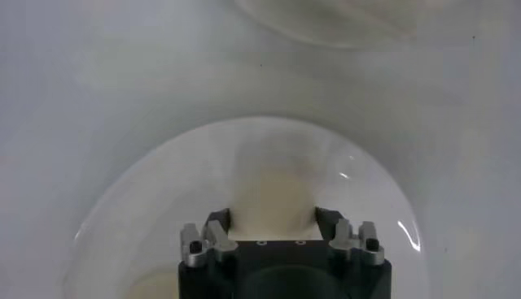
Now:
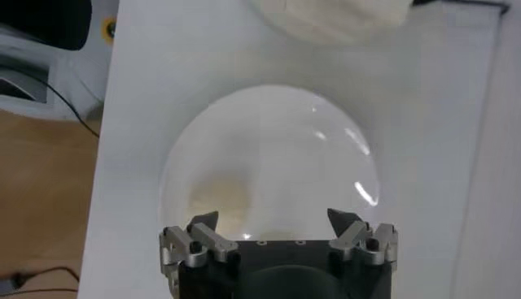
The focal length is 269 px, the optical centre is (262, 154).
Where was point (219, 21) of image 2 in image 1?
[159, 14]
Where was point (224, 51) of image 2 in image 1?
[169, 62]
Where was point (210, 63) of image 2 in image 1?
[146, 83]
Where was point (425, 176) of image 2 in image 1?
[491, 238]
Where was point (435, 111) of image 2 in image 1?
[504, 140]
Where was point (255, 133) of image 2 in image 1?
[224, 194]
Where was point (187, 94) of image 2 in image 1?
[110, 136]
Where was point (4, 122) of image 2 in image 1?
out of view
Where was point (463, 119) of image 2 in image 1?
out of view
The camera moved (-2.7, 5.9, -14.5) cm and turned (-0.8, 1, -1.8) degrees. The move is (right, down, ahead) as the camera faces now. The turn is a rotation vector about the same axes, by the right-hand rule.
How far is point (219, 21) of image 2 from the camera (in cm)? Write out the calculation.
Match in image 1: (159, 14)
Lens distortion: small
Corrected for the turn = (159, 14) rotated by (0.8, -1, 1.8) degrees = (157, 5)
Disparity in x = 157 − 219 = -62 px
Pixels from centre = 157 − 262 = -105 px
Depth = (focal length × move right − pixels from centre × move ahead) / disparity = (269 × (-2.7) − (-105) × (-14.5)) / (-62) = (-726.3 − 1522.5) / (-62) = -2248.8 / (-62) = 36.3 cm
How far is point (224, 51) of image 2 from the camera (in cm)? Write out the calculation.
Match in image 1: (169, 62)
Lens distortion: small
Corrected for the turn = (169, 62) rotated by (0.8, -1, 1.8) degrees = (166, 54)
Disparity in x = 166 − 224 = -58 px
Pixels from centre = 166 − 262 = -96 px
Depth = (focal length × move right − pixels from centre × move ahead) / disparity = (269 × (-2.7) − (-96) × (-14.5)) / (-58) = (-726.3 − 1392) / (-58) = -2118.3 / (-58) = 36.5 cm
